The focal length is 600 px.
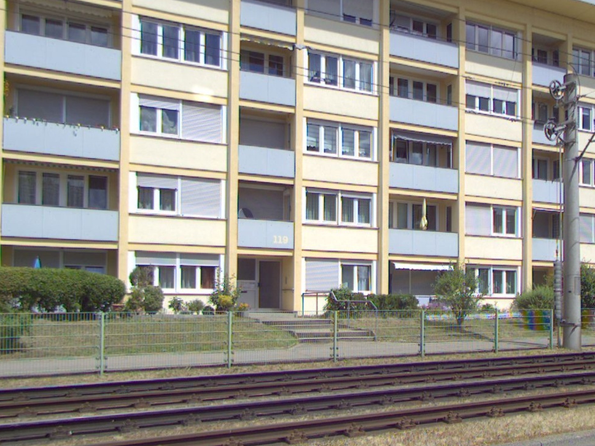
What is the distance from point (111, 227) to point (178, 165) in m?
3.18

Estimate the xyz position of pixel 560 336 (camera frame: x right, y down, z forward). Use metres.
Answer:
(7.68, 3.16, 16.93)

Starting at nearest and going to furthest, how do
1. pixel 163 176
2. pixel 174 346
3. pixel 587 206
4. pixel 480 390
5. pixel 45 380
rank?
pixel 480 390 → pixel 45 380 → pixel 174 346 → pixel 163 176 → pixel 587 206

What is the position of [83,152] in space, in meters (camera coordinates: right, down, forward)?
(-6.98, -2.18, 20.78)

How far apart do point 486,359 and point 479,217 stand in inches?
546

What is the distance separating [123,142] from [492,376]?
1537cm

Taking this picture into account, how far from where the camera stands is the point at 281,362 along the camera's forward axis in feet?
41.7

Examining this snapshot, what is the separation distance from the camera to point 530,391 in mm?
8321

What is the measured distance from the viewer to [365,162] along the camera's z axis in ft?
80.9

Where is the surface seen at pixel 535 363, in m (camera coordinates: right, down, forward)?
(5.09, 2.87, 12.39)

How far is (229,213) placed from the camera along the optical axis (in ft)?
72.9

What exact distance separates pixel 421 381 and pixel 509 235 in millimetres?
17957

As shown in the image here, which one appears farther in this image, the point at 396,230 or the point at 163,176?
the point at 396,230

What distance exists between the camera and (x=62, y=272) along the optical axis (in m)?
18.1

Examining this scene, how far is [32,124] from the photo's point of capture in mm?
20307

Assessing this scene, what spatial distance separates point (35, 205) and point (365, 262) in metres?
12.1

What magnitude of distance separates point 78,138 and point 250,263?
730 cm

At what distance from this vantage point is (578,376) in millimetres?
10758

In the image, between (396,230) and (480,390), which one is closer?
(480,390)

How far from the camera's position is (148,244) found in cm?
2141

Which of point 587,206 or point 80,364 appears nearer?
point 80,364

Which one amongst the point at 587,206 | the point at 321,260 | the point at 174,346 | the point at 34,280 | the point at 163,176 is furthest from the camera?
the point at 587,206

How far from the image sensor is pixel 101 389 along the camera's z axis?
9.96m
